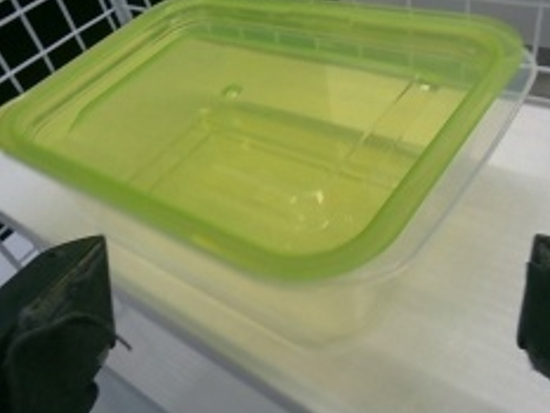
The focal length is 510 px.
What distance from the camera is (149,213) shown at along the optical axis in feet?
0.42

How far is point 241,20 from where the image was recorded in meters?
0.21

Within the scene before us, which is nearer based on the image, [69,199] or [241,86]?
[241,86]

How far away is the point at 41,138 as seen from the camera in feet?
0.57

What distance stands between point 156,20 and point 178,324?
4.97 inches

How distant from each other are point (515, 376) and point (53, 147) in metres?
0.15

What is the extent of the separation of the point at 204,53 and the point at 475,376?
154mm

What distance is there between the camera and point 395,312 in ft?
0.49

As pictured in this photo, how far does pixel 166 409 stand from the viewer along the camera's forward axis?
1.129 feet

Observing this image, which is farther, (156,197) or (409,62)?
(409,62)

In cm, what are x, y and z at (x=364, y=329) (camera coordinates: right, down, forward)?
(2.6, 3.5, 14.6)

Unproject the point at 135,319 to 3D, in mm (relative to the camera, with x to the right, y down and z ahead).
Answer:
(-111, 90, 404)

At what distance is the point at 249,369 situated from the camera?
14.5 cm

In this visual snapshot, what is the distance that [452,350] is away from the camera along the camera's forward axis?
0.14 metres

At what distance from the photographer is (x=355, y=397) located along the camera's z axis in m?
0.13

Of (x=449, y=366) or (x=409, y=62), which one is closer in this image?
(x=449, y=366)

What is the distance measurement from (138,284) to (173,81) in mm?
79
